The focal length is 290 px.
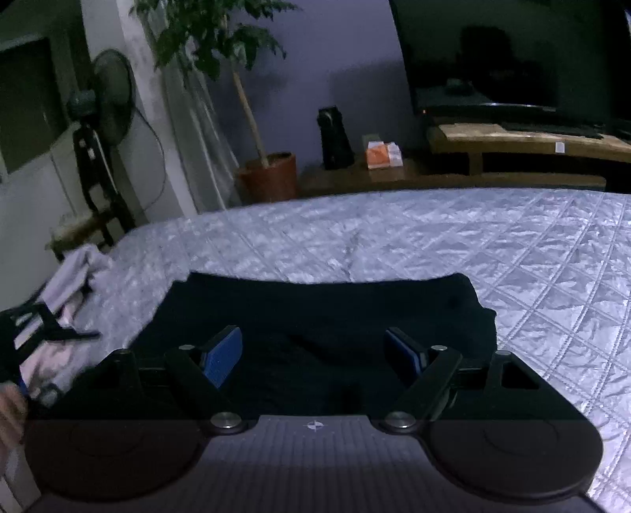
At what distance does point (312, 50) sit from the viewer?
951 millimetres

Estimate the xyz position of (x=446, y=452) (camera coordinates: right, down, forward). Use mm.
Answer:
(24, 34, 44)

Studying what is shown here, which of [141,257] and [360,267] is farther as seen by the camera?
[141,257]

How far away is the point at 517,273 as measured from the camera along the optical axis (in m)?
0.235

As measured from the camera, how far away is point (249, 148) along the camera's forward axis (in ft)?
3.945

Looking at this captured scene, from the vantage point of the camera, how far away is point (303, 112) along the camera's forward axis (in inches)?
43.79

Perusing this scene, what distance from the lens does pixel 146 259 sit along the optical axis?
0.468m

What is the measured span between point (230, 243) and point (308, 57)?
3.253 ft

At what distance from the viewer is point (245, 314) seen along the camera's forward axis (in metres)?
0.280

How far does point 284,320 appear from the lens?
26.0cm

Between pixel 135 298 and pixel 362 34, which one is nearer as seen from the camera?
pixel 135 298

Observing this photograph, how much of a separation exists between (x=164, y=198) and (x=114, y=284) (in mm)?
704

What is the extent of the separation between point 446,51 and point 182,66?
0.899 m

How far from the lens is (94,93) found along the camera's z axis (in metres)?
0.678

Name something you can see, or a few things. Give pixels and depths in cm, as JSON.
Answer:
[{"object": "dark television", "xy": [512, 54], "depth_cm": 60.1}, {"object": "quilted bedspread", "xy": [492, 244], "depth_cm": 28.3}]

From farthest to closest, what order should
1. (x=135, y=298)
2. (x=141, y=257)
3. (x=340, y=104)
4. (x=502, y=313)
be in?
(x=340, y=104)
(x=141, y=257)
(x=135, y=298)
(x=502, y=313)

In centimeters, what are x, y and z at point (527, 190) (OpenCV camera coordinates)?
(34.1, -13.0, 37.7)

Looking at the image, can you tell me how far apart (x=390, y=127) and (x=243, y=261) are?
97.9 centimetres
